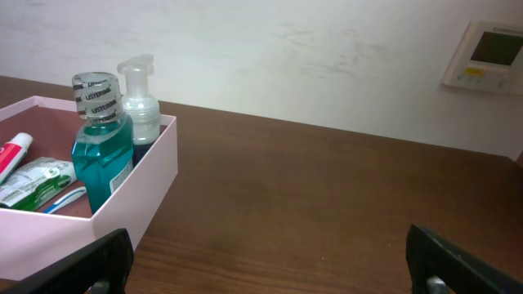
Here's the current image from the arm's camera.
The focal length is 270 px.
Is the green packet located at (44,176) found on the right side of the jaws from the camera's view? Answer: no
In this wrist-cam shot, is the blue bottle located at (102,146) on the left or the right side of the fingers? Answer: left
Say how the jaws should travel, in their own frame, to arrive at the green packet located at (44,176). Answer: left 0.253 m / down 0.090 m / forward 0.191 m
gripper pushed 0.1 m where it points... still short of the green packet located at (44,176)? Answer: yes
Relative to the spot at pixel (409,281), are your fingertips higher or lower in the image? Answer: higher
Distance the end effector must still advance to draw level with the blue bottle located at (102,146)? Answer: about 0.116 m
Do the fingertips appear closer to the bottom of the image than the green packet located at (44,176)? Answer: yes
